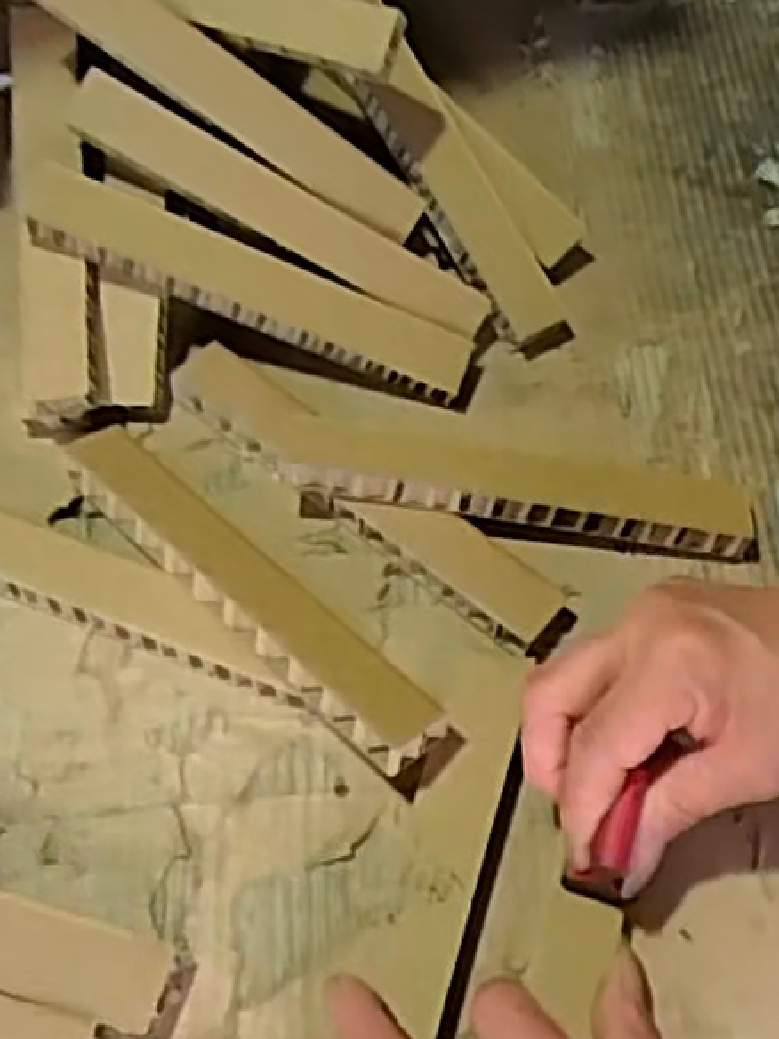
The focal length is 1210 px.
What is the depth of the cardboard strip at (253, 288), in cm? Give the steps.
Edges: (26, 192), (462, 376)
Physical size: about 21.2 cm
Apparent size = sqrt((462 - 26)^2 + (376 - 192)^2) = 473 px
Distance = focal length * physical size / apparent size = 1210 * 21.2 / 473 = 54.2 cm
